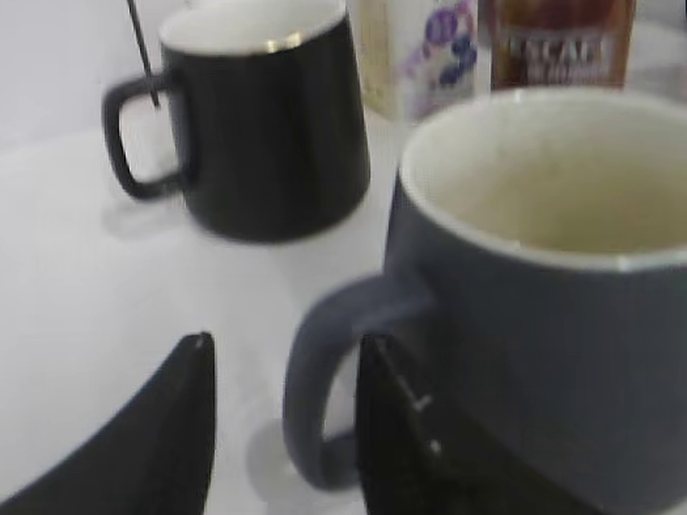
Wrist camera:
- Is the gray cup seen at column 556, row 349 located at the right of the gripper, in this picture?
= yes
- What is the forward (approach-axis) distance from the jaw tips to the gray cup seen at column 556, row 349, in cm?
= 0.9
